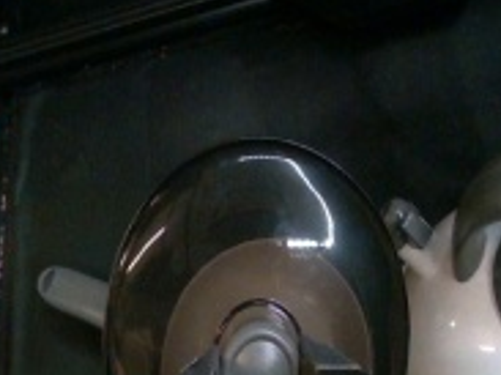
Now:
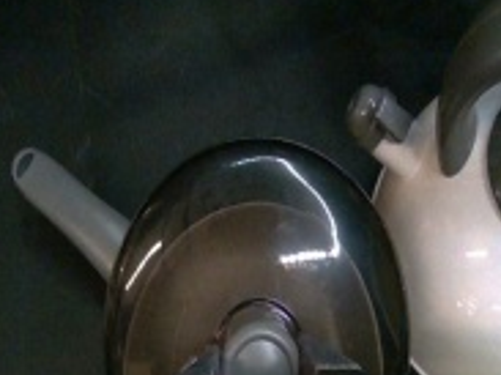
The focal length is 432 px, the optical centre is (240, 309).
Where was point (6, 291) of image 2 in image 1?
[70, 326]
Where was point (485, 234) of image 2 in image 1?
[490, 334]
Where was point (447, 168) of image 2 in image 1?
[459, 275]
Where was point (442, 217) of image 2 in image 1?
[454, 315]
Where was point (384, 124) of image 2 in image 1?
[409, 233]
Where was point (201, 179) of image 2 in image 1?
moved
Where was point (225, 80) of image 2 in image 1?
hidden
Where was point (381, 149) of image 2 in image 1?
[405, 251]
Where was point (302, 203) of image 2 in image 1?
moved
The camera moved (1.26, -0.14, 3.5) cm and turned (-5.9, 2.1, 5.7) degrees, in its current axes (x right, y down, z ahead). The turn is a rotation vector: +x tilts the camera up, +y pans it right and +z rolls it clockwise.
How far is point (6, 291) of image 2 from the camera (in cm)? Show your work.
Same point in image 1: (70, 326)
Lens distortion: small
Without the rotation = (70, 326) rotated by (5.9, -2.1, -5.7) degrees = (52, 299)
Disparity in x = 52 - 6 = 46 px
Pixels from centre = 52 - 240 = -188 px
Depth = (focal length * move right - pixels from centre * move ahead) / disparity = (432 * 1.26 - (-188) * 3.5) / 46 = (544.32 - (-658)) / 46 = 1202.32 / 46 = 26.1 cm
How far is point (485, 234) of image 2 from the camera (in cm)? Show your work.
Same point in image 1: (490, 334)
Lens distortion: small, but non-square pixels can throw off triangulation
Estimated depth: about 16.1 cm
